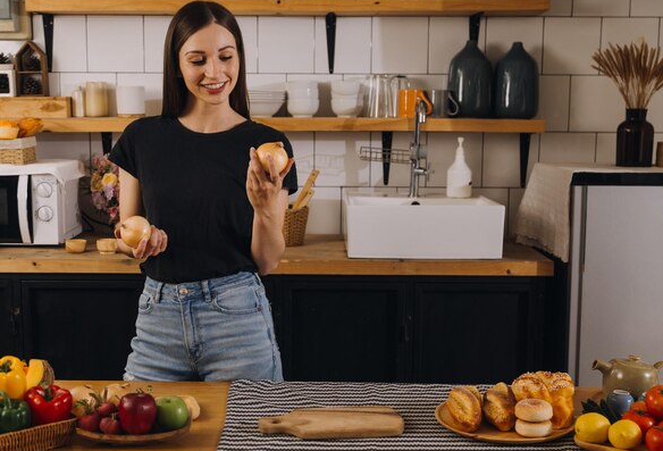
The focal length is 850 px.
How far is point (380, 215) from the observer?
305cm

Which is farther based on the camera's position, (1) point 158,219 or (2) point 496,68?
(2) point 496,68

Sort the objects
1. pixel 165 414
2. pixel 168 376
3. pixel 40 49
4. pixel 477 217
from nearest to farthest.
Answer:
pixel 165 414, pixel 168 376, pixel 477 217, pixel 40 49

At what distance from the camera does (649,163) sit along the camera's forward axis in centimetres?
322

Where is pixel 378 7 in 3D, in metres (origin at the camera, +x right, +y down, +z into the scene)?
(0.19, -0.87, 3.40)

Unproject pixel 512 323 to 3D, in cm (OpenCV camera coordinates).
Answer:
(67, 36, 315)

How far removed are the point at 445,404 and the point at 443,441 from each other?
0.15 metres

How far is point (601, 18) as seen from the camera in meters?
3.60

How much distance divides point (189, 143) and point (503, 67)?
186cm

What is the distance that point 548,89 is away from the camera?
365cm

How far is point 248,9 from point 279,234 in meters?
1.72

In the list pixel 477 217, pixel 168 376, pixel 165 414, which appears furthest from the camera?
pixel 477 217

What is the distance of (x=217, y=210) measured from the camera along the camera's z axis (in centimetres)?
194

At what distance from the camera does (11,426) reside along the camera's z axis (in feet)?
4.58

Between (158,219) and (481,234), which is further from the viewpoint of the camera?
(481,234)

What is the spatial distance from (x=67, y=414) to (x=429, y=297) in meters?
1.85

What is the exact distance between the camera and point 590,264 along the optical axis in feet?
9.90

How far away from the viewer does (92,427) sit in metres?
1.45

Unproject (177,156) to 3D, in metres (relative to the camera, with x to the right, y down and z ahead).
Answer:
(-0.36, -0.16, 1.97)

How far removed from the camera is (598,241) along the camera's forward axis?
3.00 m

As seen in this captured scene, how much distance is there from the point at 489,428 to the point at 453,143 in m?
2.28

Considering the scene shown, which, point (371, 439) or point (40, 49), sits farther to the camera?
point (40, 49)

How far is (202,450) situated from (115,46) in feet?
8.40
